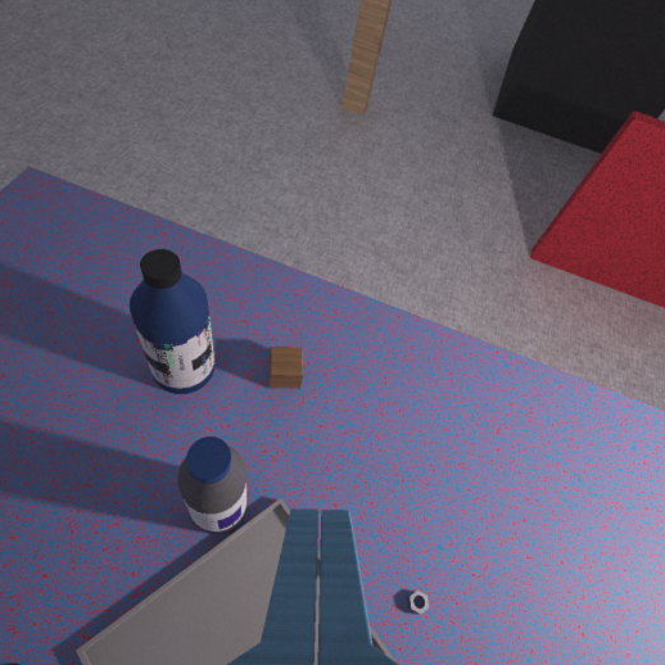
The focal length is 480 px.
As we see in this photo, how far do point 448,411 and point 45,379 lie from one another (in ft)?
1.401

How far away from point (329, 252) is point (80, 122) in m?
0.962

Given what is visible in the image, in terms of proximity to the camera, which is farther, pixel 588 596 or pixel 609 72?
pixel 609 72

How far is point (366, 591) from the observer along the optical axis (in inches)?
16.96

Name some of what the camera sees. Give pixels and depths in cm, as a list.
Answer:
- cube (285, 367): 50.0 cm
- tray (199, 614): 39.9 cm
- nut (423, 598): 43.0 cm
- bottle (213, 485): 34.0 cm

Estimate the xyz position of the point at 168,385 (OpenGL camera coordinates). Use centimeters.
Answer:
(-16.6, -5.4, -48.7)

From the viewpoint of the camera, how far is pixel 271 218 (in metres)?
1.509

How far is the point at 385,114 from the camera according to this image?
1.895 meters

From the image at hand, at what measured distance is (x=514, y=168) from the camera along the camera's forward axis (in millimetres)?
1833

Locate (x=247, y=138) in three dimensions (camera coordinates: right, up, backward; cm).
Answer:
(-30.0, 68.3, -169.8)

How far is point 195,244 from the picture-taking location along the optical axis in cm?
61.2

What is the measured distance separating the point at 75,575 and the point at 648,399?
1.455 meters

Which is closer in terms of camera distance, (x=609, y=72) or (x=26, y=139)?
(x=26, y=139)

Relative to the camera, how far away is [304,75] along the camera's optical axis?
1.959 metres

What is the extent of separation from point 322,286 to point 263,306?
80 millimetres

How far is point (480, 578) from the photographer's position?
17.77 inches

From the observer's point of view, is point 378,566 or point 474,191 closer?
point 378,566

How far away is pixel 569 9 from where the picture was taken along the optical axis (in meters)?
1.640
